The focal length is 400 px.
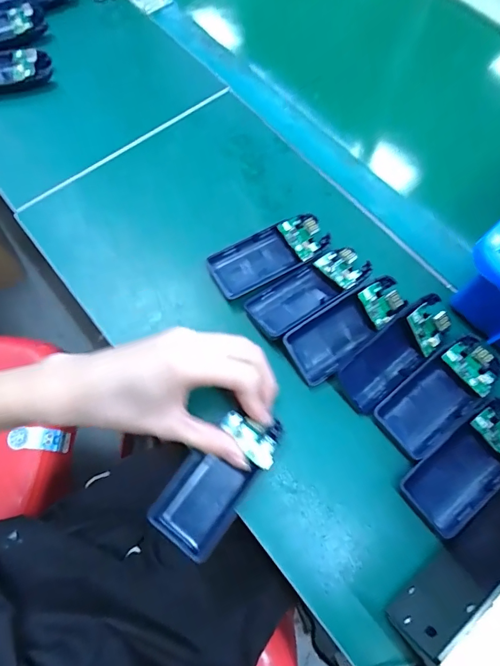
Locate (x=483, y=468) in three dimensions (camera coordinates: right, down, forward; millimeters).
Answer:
(166, 96, 283)

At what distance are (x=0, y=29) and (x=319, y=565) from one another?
0.61 metres

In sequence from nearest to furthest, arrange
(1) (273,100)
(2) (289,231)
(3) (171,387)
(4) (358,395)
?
1. (3) (171,387)
2. (4) (358,395)
3. (2) (289,231)
4. (1) (273,100)

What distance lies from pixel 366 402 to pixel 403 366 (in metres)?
0.04

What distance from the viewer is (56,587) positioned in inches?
13.85

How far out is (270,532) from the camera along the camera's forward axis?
271mm

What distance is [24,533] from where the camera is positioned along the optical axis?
37.8 cm

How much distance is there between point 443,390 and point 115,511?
33.1cm

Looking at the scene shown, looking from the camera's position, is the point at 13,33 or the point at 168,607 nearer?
the point at 168,607

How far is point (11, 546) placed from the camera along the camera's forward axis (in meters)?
0.37

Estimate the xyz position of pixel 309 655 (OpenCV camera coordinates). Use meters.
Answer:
(0.131, 0.708, 0.875)

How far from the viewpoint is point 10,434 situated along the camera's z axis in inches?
21.78

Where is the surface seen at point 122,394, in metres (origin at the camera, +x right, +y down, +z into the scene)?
(-0.078, 0.038, 0.244)

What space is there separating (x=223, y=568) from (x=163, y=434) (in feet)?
0.64

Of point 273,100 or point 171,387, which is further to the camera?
point 273,100

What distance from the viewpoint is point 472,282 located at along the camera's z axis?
0.31 m

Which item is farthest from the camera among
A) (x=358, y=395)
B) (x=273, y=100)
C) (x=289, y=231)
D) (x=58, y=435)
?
(x=58, y=435)

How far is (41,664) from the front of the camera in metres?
0.31

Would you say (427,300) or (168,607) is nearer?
(427,300)

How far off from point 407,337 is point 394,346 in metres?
0.01

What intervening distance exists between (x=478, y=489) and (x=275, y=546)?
14.5 centimetres

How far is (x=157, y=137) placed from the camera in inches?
15.73

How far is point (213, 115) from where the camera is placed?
40.6cm
